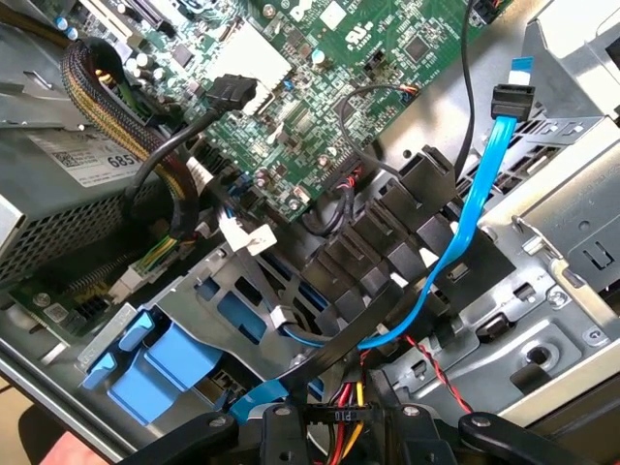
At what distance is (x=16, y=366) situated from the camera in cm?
17.3

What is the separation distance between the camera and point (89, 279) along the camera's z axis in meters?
0.22

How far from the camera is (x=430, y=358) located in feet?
0.56

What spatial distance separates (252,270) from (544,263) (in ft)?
0.52

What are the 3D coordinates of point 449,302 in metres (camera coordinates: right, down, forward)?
(0.075, 0.035, 0.202)

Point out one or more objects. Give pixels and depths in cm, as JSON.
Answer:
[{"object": "drive cage", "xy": [208, 266], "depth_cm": 21.3}]

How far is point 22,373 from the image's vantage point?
17.1 cm

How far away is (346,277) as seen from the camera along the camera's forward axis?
0.702ft

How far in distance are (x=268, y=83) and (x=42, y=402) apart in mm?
217

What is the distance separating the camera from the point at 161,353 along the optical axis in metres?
0.17

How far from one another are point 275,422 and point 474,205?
0.11 m

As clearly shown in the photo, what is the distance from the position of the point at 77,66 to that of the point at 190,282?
127 millimetres

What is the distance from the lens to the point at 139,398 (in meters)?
0.18

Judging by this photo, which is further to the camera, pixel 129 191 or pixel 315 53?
pixel 315 53

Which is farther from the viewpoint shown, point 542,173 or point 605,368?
point 542,173

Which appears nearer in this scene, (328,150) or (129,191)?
(129,191)

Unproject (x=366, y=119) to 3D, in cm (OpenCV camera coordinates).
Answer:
(3.9, -8.0, 26.0)

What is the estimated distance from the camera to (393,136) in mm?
274
